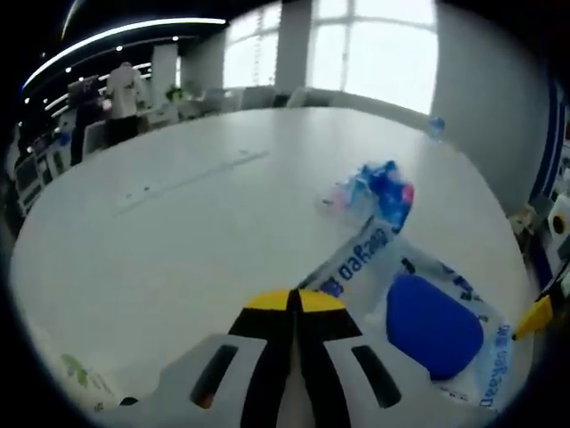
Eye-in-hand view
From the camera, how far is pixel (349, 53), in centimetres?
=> 169.9
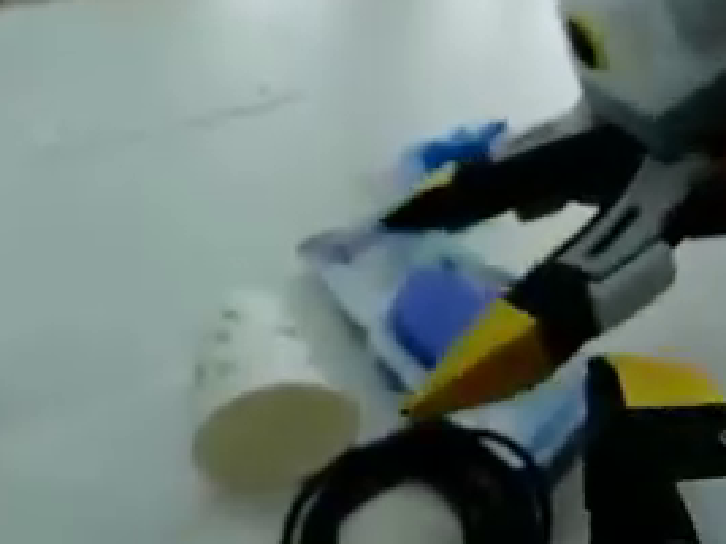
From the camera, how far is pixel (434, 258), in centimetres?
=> 39.7
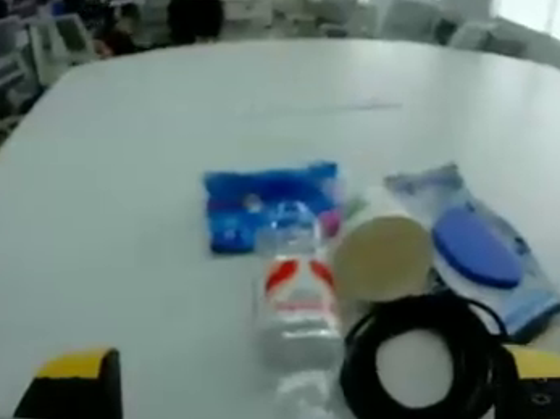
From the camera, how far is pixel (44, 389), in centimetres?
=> 6.6
